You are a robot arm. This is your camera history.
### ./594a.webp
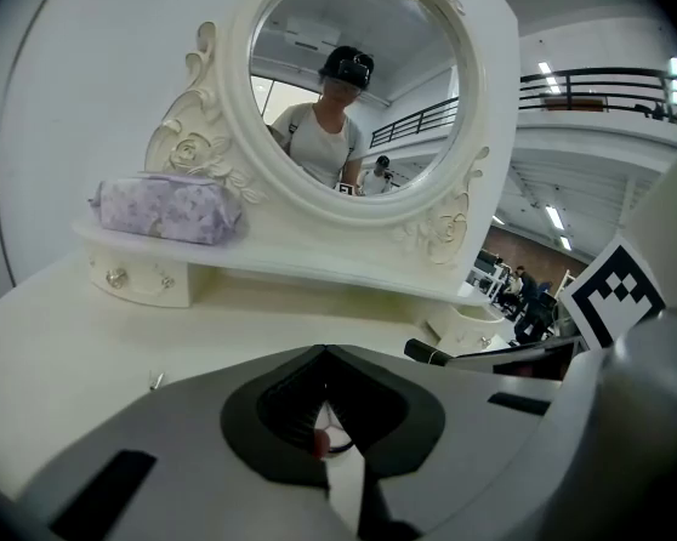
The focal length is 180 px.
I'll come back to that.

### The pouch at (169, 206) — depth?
135 mm

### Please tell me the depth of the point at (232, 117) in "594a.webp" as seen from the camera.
180 mm

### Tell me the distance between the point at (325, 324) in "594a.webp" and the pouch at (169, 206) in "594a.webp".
248 mm

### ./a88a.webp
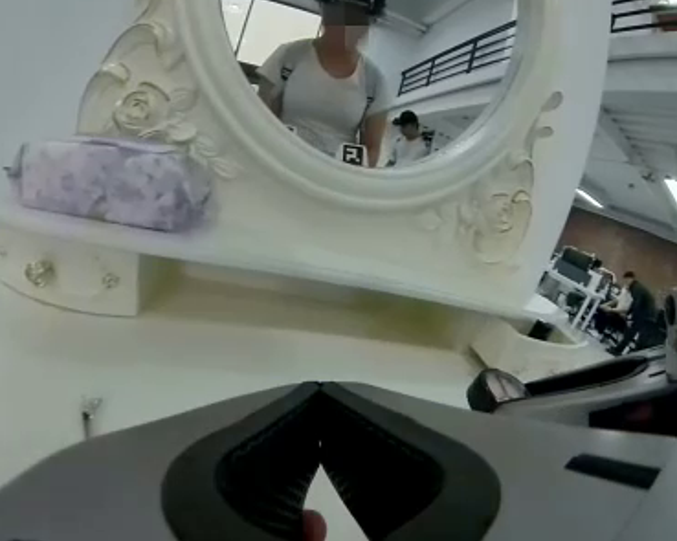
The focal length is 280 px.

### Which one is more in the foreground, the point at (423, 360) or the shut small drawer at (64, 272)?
the shut small drawer at (64, 272)

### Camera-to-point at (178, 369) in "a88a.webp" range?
198 mm

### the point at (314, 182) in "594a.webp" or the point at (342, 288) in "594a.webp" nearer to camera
the point at (314, 182) in "594a.webp"

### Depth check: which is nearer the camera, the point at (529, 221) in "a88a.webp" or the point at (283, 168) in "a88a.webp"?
the point at (283, 168) in "a88a.webp"

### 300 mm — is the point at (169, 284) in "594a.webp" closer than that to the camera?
yes

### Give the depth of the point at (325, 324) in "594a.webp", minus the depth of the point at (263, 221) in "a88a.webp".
-55 mm

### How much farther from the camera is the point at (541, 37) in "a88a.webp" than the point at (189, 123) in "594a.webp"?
120 mm

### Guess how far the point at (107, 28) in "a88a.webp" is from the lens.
181 mm

